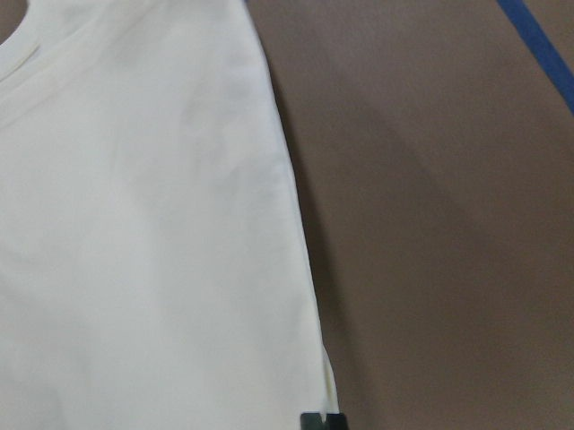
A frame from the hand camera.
the spot at column 45, row 346 camera depth:
12.1 inches.
the spot at column 120, row 246 camera distance:
11.2 inches.
the spot at column 8, row 288 vs the spot at column 317, row 74 closest:
The spot at column 317, row 74.
distance camera to the spot at column 90, row 367:
11.6 inches.
the spot at column 532, row 384 to the spot at column 477, row 98 straight line:
6.0 inches.
d(the spot at column 317, row 74, the spot at column 120, row 246):
6.8 inches.
the spot at column 477, row 98 depth from viewpoint:
8.7 inches.
the spot at column 8, row 288 to the spot at column 45, row 346 dist:
2.1 inches.
